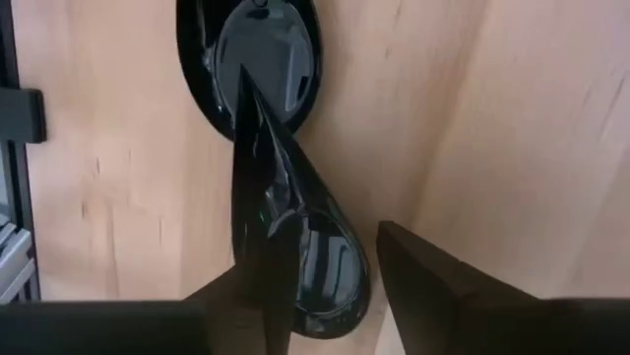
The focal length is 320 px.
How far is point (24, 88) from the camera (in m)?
0.145
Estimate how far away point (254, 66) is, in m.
0.089
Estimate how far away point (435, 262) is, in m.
0.075
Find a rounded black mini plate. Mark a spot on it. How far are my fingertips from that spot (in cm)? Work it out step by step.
Where the fingertips would meet: pixel (344, 234), depth ≈ 10.9 cm
Rounded black mini plate: pixel (257, 35), depth ≈ 8.7 cm
Forward = object depth - fingertip depth = 8.7 - 10.9 = -2.2 cm
Right of the fingertips ≈ -2.6 cm
Down from the fingertips ≈ -5.8 cm
Straight-line distance = √(forward² + right² + down²) = √((-2.2)² + (-2.6)² + (-5.8)²) = 6.7 cm
